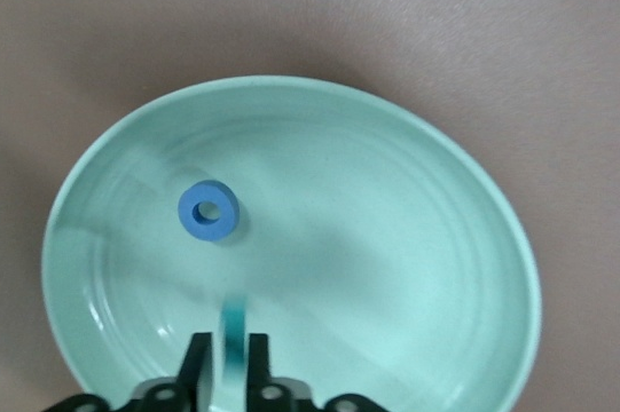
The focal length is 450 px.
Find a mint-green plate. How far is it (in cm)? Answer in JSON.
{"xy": [376, 252], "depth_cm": 18.4}
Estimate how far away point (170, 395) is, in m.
0.116
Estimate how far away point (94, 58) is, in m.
0.179
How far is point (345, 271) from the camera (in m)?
0.189
